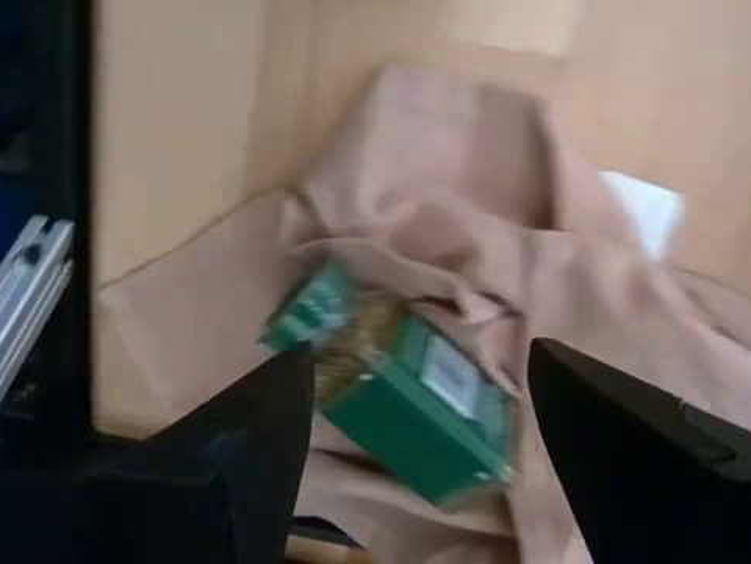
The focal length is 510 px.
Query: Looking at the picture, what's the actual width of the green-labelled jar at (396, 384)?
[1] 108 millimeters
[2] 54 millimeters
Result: 2
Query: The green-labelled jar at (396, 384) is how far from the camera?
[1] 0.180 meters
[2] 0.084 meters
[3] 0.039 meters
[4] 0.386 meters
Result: 1
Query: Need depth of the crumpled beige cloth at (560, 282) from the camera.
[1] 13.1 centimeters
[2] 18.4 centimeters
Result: 2
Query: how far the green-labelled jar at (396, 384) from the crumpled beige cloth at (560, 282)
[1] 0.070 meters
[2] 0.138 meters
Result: 1
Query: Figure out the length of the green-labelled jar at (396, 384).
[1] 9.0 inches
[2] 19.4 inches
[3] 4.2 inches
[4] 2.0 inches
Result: 3
